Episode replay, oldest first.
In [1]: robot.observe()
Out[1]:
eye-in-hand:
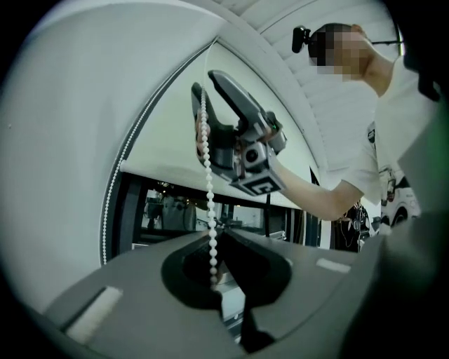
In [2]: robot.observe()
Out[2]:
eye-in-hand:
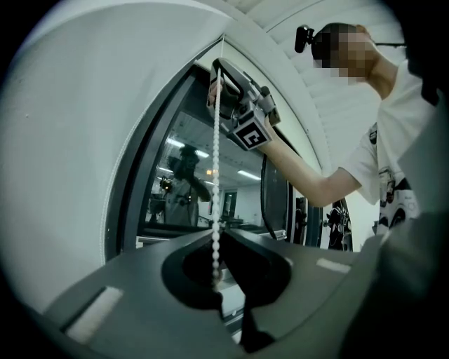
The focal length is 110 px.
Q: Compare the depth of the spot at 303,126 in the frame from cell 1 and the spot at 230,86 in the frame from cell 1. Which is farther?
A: the spot at 303,126 in the frame from cell 1
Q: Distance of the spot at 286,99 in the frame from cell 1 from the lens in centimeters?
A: 93.3 centimetres
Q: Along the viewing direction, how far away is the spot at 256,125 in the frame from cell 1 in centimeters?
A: 13.5 centimetres
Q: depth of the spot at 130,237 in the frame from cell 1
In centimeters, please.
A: 16.3 centimetres
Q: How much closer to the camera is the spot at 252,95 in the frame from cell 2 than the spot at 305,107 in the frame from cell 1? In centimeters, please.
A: 80.7 centimetres
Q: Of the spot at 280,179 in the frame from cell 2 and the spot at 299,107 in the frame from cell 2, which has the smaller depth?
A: the spot at 280,179 in the frame from cell 2
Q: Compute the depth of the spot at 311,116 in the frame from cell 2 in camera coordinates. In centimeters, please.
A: 105.3 centimetres
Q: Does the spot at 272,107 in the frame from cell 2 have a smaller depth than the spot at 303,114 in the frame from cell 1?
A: yes
